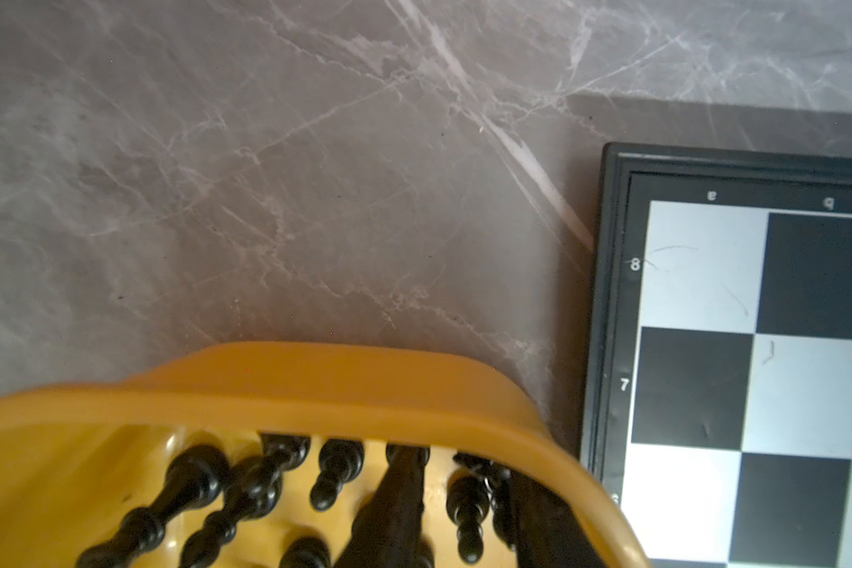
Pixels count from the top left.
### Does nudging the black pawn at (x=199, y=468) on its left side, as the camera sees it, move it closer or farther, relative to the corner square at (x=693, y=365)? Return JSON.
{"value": "closer"}

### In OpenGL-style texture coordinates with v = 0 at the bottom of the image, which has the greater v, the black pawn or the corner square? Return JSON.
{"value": "the corner square"}

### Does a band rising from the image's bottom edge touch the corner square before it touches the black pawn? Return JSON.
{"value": "no"}

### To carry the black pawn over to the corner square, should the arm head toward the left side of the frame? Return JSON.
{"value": "no"}

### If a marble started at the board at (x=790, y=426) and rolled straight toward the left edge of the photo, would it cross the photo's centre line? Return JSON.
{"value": "yes"}

